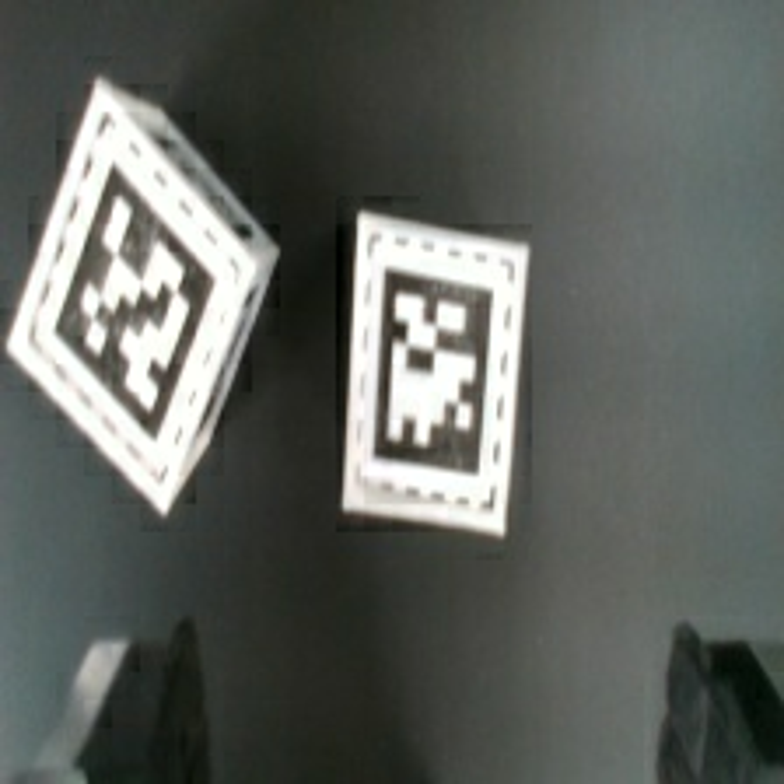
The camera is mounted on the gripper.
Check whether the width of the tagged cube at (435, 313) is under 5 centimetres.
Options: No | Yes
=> Yes
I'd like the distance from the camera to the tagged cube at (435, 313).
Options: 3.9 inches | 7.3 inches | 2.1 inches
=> 3.9 inches
